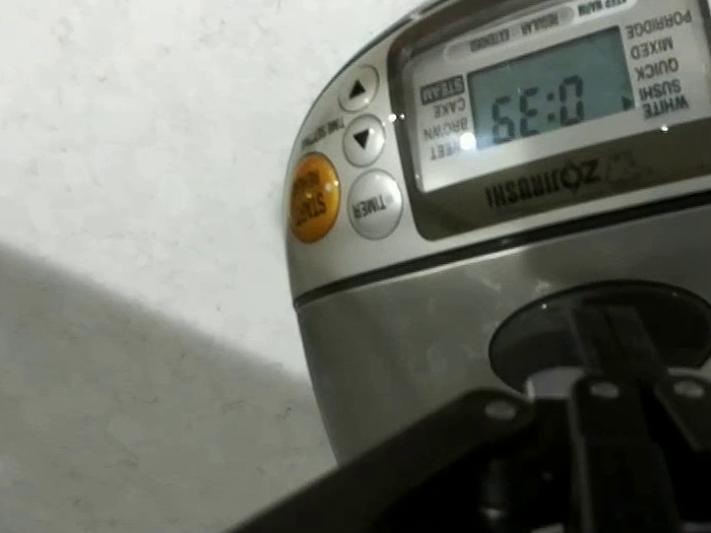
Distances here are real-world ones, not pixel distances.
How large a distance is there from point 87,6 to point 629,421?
1.263 ft

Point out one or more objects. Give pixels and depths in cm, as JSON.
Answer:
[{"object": "dark oval button", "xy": [682, 325], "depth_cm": 17.4}]

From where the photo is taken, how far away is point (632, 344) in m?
0.142

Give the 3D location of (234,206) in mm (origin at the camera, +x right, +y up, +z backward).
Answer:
(-68, 34, -443)

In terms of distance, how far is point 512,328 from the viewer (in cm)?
19.2

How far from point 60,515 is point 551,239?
57.9 centimetres

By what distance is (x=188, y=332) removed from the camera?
0.501 m

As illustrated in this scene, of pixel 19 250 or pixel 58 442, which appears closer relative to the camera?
pixel 19 250

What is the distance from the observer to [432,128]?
0.201m

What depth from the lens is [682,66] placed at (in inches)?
6.90

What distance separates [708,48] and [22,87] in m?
0.389

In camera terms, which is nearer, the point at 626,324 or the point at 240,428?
the point at 626,324

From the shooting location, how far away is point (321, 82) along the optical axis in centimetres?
38.9

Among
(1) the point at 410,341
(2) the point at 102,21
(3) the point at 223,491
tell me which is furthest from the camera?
(3) the point at 223,491

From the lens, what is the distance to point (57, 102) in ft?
1.467

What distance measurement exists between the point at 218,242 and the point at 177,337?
8.5 centimetres

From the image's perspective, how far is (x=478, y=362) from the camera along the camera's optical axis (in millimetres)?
199

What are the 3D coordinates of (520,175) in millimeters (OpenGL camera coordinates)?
(43, 24, -188)
